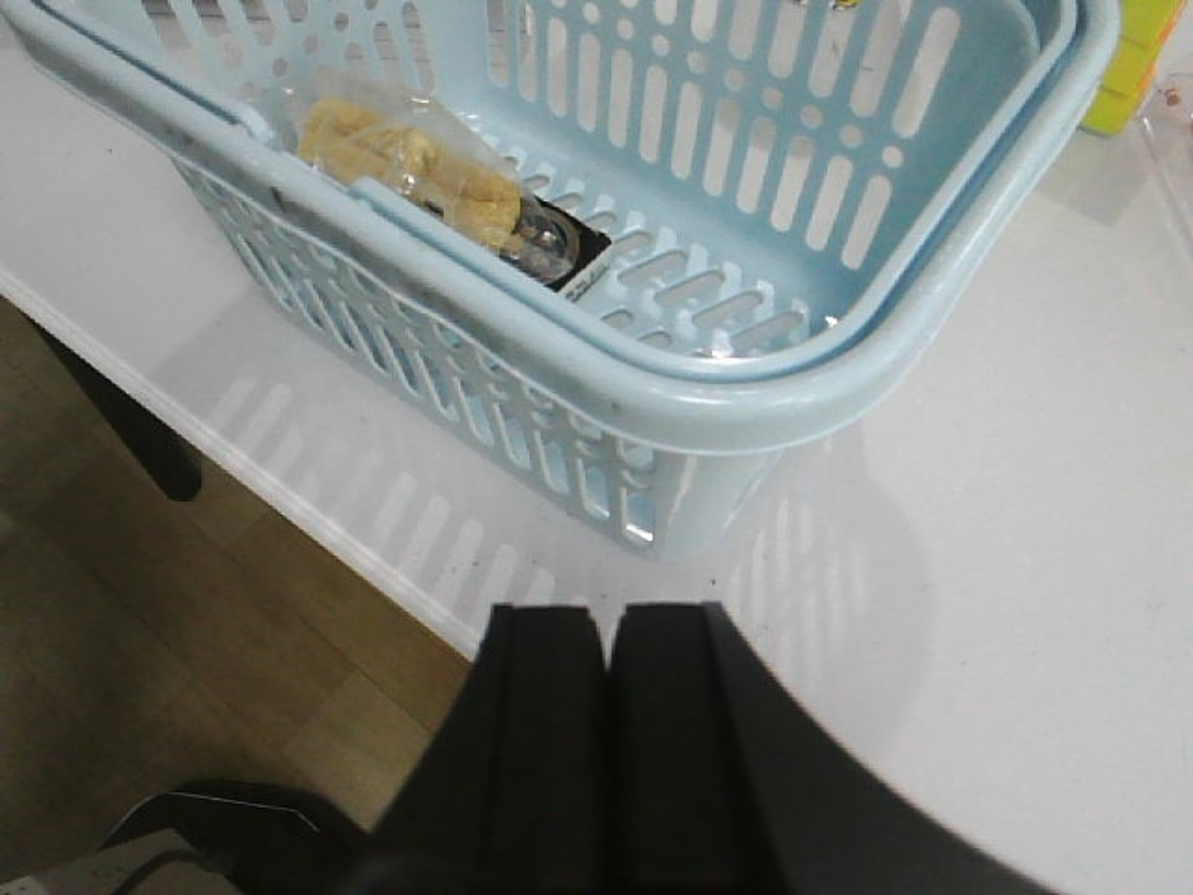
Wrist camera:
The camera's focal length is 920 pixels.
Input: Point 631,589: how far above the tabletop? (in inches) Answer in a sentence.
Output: Point 631,589 is 0.0 in above the tabletop.
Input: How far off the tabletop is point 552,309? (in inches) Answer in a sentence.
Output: Measured up from the tabletop, point 552,309 is at 7.3 in.
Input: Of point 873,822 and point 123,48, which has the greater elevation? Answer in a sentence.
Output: The one that's higher is point 873,822.
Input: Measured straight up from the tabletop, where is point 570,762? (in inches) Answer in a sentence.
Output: Point 570,762 is 10.7 in above the tabletop.
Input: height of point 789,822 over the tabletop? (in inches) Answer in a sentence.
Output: Relative to the tabletop, the height of point 789,822 is 11.1 in.
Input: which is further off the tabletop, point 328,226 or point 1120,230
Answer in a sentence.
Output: Of point 328,226 and point 1120,230, point 328,226 is higher.
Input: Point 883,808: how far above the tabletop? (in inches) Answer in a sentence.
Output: Measured up from the tabletop, point 883,808 is at 11.0 in.
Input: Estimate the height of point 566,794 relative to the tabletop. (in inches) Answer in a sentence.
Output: Measured up from the tabletop, point 566,794 is at 10.9 in.
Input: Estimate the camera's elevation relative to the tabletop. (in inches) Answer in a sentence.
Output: The lens's height over the tabletop is 14.2 in.
